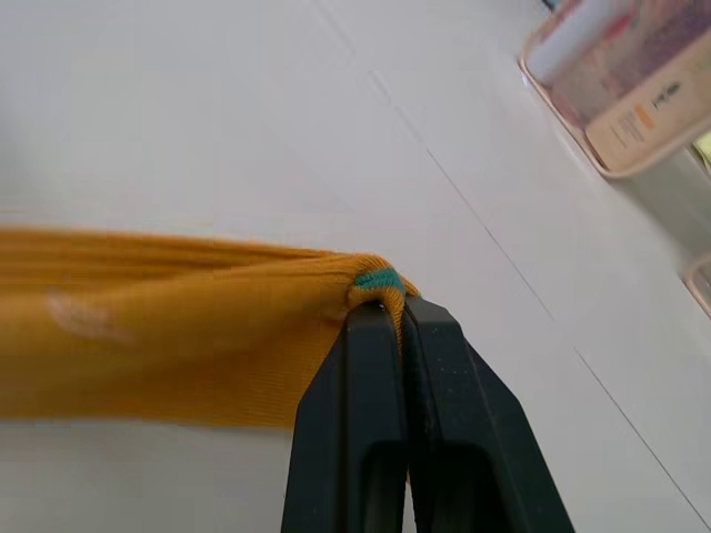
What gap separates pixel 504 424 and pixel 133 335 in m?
0.071

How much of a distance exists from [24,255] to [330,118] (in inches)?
4.79

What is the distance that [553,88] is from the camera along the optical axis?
28.4 cm

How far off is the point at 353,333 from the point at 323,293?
0.060 ft

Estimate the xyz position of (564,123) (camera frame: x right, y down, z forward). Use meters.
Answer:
(0.137, -0.093, 0.281)

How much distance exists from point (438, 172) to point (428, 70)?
0.252ft

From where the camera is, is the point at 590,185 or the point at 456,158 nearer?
the point at 456,158

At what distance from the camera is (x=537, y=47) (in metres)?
0.284

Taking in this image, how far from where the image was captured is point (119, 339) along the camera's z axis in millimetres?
87

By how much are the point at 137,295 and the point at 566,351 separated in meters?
0.161

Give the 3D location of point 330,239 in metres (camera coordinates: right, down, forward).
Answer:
(-0.008, -0.009, 0.149)

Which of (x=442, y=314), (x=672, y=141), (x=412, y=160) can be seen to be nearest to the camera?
(x=442, y=314)

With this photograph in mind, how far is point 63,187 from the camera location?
0.117 meters

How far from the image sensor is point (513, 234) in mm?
200

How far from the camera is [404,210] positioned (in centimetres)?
17.4

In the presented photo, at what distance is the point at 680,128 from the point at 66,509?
12.05 inches

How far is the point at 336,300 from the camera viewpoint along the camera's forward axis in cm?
8.9

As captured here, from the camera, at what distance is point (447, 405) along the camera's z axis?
2.41 inches

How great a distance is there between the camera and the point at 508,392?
0.066 m

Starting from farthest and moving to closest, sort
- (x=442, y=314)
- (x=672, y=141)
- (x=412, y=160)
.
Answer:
(x=672, y=141) → (x=412, y=160) → (x=442, y=314)

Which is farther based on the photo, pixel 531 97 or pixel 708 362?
pixel 531 97

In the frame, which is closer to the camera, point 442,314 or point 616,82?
point 442,314

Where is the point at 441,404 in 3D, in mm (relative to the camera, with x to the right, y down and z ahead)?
(12, 20, 61)
